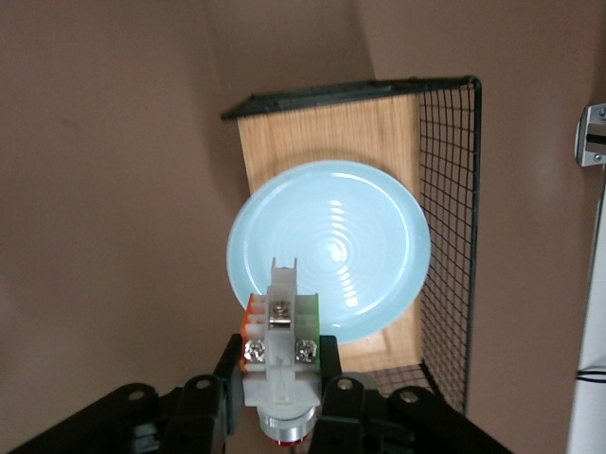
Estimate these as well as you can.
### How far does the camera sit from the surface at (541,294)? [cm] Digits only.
58.0

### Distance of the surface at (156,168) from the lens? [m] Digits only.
0.466

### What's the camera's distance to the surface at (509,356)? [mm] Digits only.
621

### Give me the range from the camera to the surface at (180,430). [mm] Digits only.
88

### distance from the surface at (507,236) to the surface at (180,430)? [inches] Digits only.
22.0

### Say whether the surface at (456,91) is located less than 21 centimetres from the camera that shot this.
no

